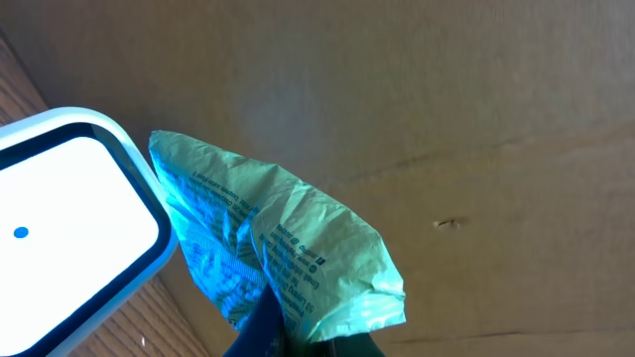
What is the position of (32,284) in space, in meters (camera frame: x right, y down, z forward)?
(-0.108, 0.041, 0.122)

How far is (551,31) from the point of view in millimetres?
149

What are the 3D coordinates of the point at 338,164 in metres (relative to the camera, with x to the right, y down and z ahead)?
(0.015, -0.008, 0.202)

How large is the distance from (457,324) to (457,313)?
0.037ft

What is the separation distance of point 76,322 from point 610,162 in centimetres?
26.2

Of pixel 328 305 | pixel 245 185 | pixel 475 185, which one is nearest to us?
pixel 328 305

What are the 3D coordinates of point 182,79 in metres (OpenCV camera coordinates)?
(-0.084, -0.062, 0.204)

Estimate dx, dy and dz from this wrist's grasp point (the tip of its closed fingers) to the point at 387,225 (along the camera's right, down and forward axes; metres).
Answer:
(0.047, -0.004, 0.113)

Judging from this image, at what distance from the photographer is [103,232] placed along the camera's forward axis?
0.471 ft

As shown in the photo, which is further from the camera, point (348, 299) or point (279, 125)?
point (279, 125)

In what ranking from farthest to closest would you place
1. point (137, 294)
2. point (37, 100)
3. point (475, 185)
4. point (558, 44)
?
point (137, 294) > point (37, 100) > point (475, 185) > point (558, 44)

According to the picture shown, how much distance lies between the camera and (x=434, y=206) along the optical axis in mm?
194

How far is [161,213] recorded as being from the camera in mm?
165

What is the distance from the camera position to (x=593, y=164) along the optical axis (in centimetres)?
16.5

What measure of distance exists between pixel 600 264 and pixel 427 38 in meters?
0.17

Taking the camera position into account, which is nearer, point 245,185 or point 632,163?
point 245,185

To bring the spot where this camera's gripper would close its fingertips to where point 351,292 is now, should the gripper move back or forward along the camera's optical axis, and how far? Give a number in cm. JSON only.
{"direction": "back", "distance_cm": 2.4}

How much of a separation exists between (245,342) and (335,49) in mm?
156

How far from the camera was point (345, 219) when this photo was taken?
8.3 centimetres

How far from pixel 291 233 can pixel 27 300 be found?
11.5 cm

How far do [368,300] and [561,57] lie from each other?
0.516ft

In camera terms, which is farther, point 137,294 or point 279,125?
point 137,294

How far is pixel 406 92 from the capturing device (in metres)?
0.18

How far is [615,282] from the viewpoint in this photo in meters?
0.19

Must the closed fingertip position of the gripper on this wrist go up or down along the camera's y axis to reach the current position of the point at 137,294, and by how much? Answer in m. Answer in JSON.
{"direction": "down", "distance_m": 0.051}

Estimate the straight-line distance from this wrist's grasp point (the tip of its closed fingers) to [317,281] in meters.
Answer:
0.03

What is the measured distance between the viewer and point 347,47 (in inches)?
6.86
